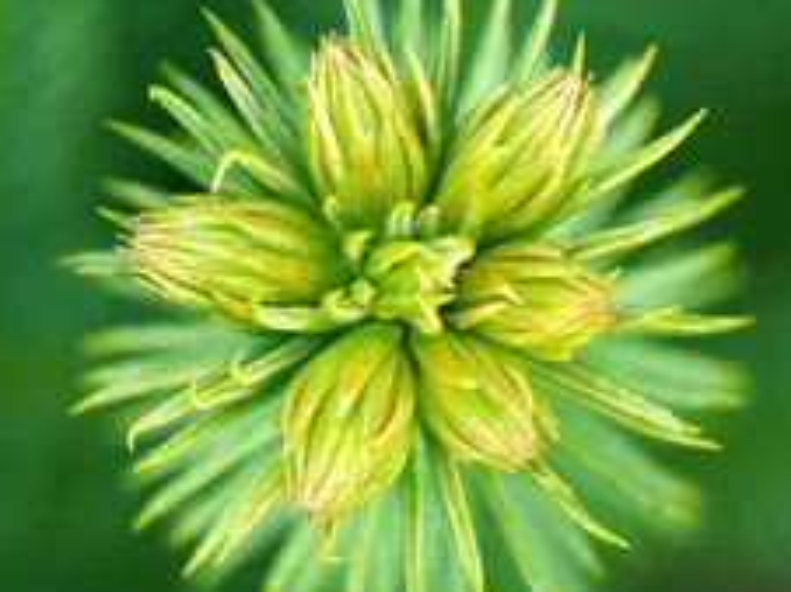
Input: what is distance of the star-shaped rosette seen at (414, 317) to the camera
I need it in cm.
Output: around 15.6 cm
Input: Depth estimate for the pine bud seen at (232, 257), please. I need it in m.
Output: around 0.155 m
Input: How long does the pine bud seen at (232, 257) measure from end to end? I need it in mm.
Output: around 11 mm
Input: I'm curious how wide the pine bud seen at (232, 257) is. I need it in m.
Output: around 0.006 m
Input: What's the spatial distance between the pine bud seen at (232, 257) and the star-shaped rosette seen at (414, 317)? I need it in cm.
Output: around 1.0 cm
